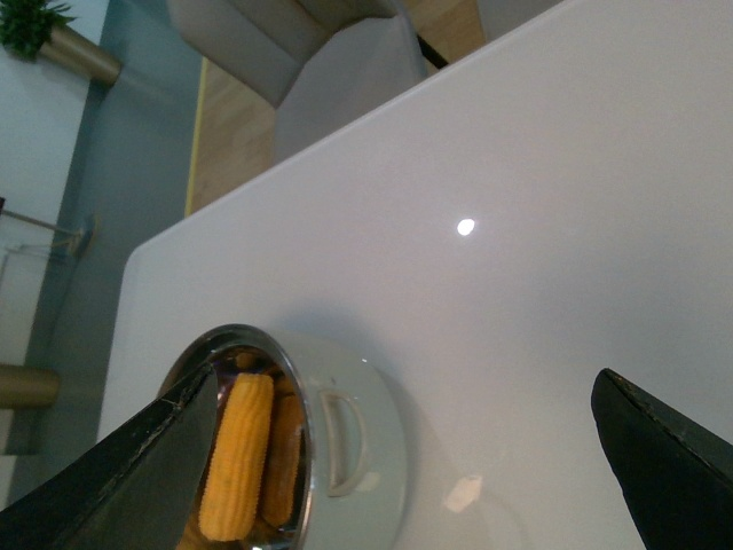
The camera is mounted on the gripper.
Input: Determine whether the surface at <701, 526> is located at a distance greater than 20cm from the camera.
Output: no
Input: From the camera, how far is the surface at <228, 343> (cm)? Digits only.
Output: 42.1
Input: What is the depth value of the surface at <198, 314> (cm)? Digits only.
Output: 66.3
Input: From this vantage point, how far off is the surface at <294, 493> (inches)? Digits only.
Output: 14.5
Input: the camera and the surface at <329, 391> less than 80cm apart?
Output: yes
